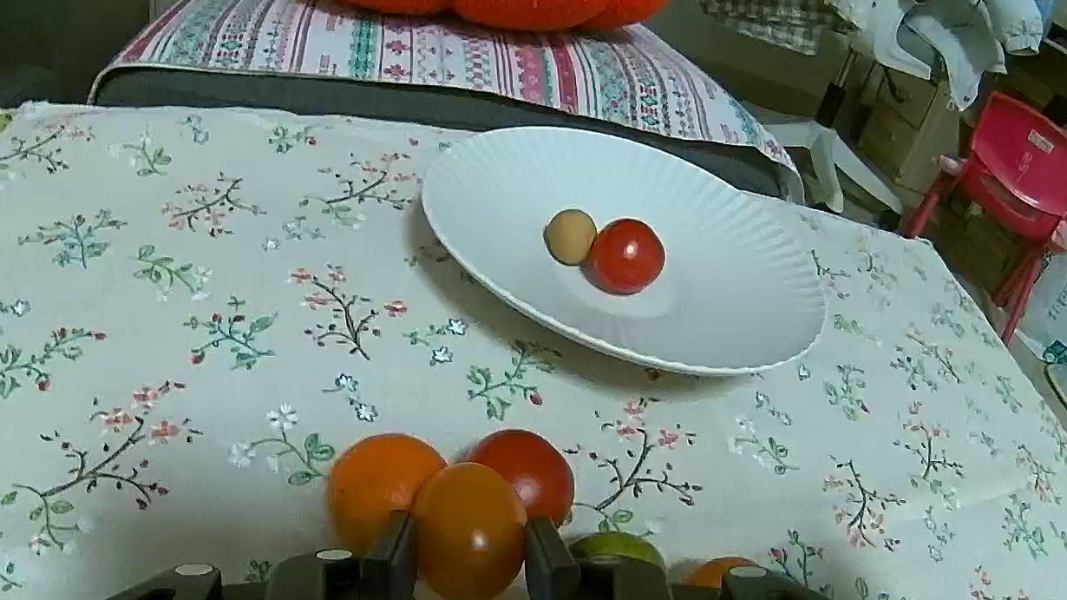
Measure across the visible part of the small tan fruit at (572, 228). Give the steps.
Real size ≈ 3.0 cm
Edges: (557, 261), (581, 210)
Size in pixels = sqrt((581 - 557)^2 + (261 - 210)^2) = 56 px
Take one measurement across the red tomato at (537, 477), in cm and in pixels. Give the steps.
Real size ≈ 3.6 cm
Edges: (489, 435), (571, 508)
Size in pixels = sqrt((571 - 489)^2 + (508 - 435)^2) = 110 px
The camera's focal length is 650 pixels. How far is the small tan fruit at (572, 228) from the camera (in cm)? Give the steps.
Distance from the camera = focal length * real size / size in pixels = 650 * 3.0 / 56 = 34.8 cm
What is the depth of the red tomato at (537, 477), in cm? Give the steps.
Distance from the camera = focal length * real size / size in pixels = 650 * 3.6 / 110 = 21.3 cm
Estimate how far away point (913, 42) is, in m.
0.943
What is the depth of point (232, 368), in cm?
24.7
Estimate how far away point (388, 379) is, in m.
0.259
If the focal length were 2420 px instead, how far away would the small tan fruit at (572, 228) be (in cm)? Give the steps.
Distance from the camera = focal length * real size / size in pixels = 2420 * 3.0 / 56 = 129.6 cm
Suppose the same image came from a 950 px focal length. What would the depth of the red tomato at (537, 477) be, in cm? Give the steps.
Distance from the camera = focal length * real size / size in pixels = 950 * 3.6 / 110 = 31.1 cm
